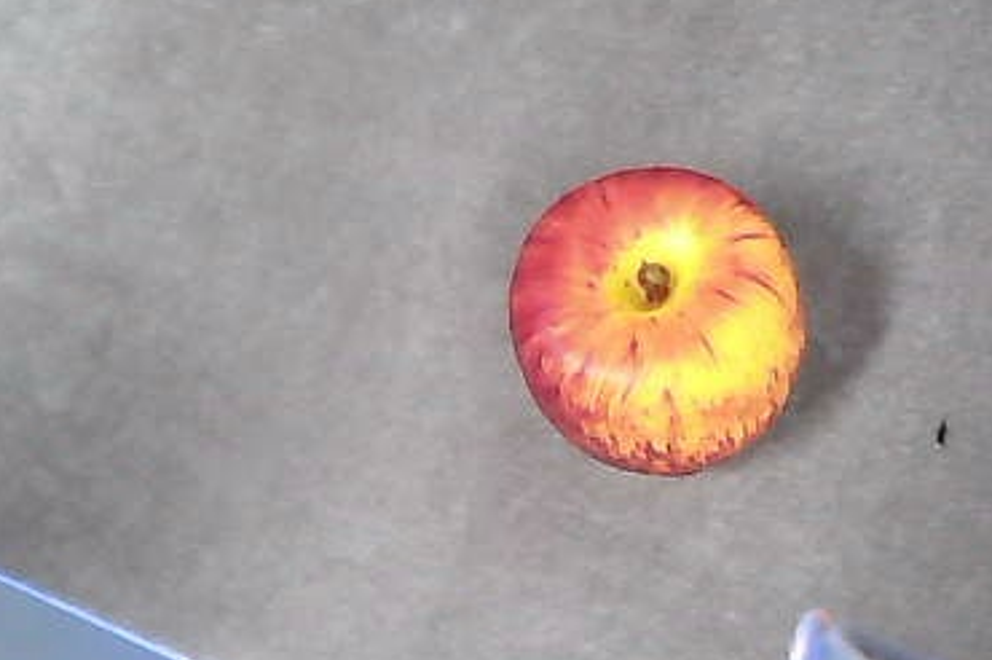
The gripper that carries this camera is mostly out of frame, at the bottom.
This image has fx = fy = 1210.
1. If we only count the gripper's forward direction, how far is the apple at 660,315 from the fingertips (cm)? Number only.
14.9
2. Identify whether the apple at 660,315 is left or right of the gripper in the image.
right
